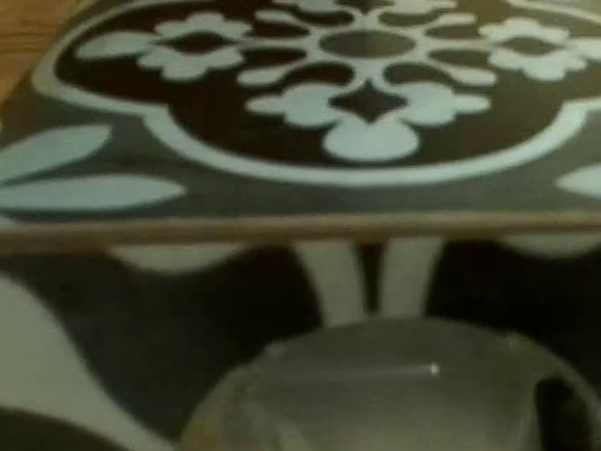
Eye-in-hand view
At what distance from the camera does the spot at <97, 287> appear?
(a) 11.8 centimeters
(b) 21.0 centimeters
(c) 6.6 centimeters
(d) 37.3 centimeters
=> (a) 11.8 centimeters
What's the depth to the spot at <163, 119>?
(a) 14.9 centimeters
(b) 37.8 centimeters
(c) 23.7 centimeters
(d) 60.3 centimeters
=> (a) 14.9 centimeters
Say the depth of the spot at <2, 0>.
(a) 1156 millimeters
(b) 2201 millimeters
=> (a) 1156 millimeters
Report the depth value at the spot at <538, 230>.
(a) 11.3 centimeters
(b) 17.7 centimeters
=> (a) 11.3 centimeters
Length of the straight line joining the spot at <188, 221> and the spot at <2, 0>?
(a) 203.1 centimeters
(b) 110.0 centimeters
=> (b) 110.0 centimeters
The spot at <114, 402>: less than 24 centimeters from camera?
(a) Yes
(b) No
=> (a) Yes
